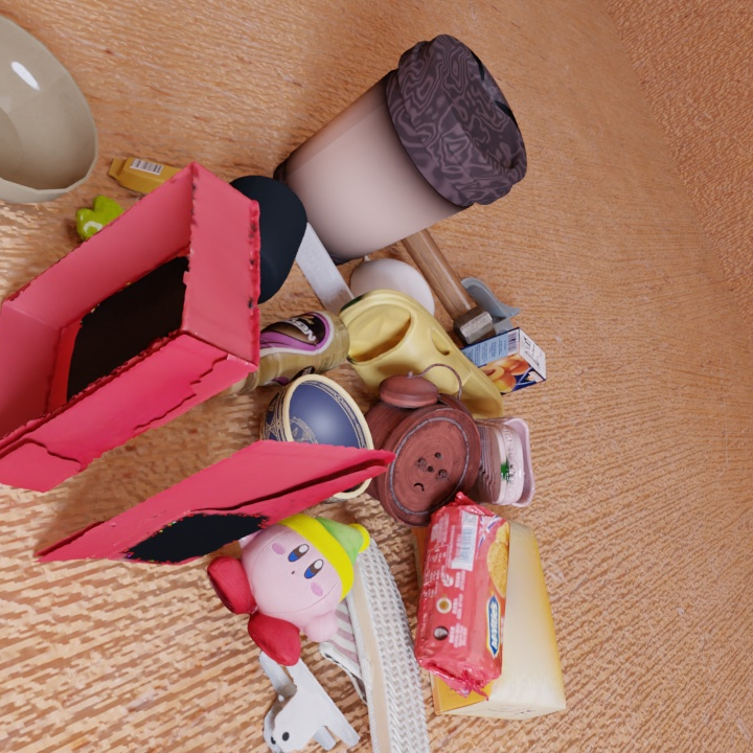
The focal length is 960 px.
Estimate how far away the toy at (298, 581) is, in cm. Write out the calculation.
Edges: (247, 624), (368, 533)
Actual size ≈ 11.7 cm
Size in the image = √((368 - 247)² + (624 - 533)²) = 151 px
Depth = focal length × actual size / size in the image = 960 × 11.7 / 151 = 74.4 cm
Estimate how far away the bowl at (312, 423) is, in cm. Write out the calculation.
Edges: (276, 395), (369, 484)
Actual size ≈ 11.2 cm
Size in the image = √((369 - 276)² + (484 - 395)²) = 129 px
Depth = focal length × actual size / size in the image = 960 × 11.2 / 129 = 83.3 cm
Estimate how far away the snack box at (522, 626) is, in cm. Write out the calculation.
Edges: (510, 523), (510, 719)
Actual size ≈ 19.6 cm
Size in the image = 719 - 523 = 196 px
Depth = focal length × actual size / size in the image = 960 × 19.6 / 196 = 96.0 cm
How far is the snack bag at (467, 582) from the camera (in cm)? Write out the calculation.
Edges: (468, 497), (455, 691)
Actual size ≈ 17.2 cm
Size in the image = √((468 - 455)² + (691 - 497)²) = 194 px
Depth = focal length × actual size / size in the image = 960 × 17.2 / 194 = 85.1 cm
